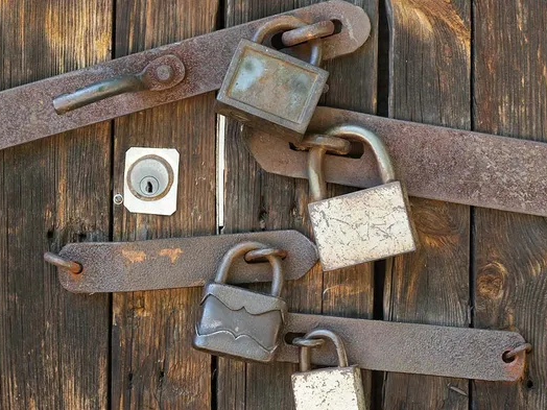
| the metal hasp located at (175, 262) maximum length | 20.3 centimetres |
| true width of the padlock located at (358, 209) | 7.1 centimetres |
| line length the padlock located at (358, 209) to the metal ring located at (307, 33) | 13.1 centimetres |
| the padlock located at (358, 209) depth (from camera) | 85.0 centimetres |
